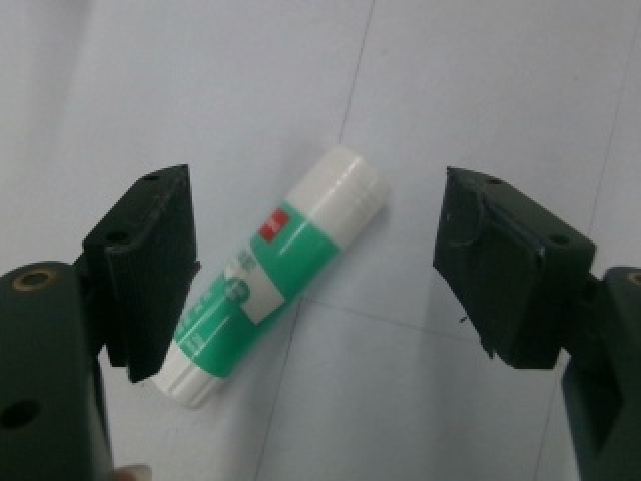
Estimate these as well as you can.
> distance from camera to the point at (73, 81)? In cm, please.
16.1 cm.
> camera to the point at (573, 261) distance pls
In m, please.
0.078 m.
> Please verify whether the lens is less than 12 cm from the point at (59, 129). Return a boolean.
false
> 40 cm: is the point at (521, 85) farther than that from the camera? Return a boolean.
false
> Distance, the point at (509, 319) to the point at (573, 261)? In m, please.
Approximately 0.016 m.
